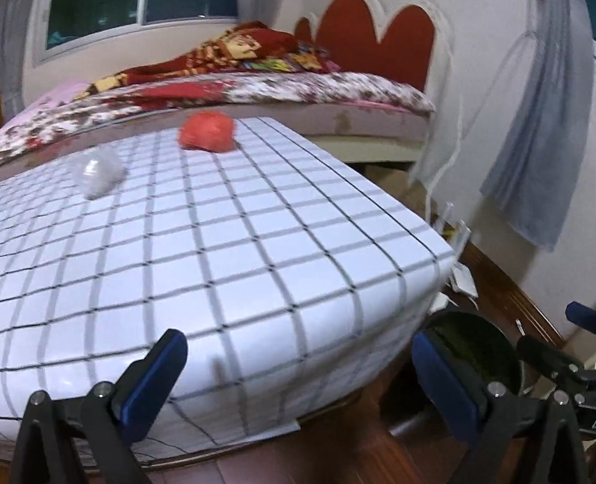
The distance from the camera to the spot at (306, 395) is 10.4 inches.
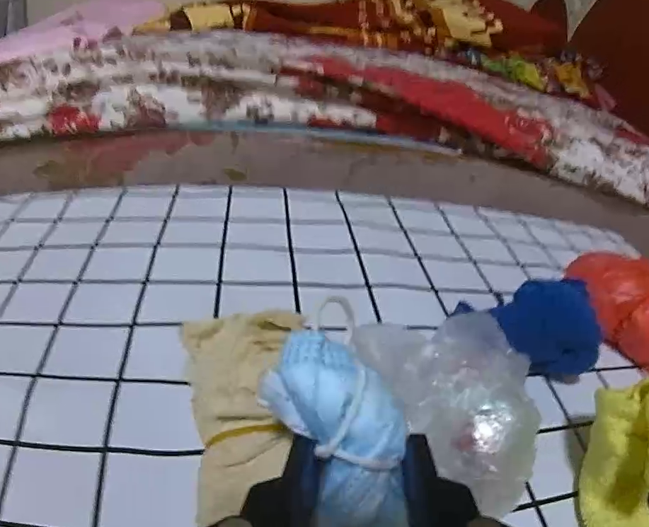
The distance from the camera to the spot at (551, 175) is 18.1 inches.
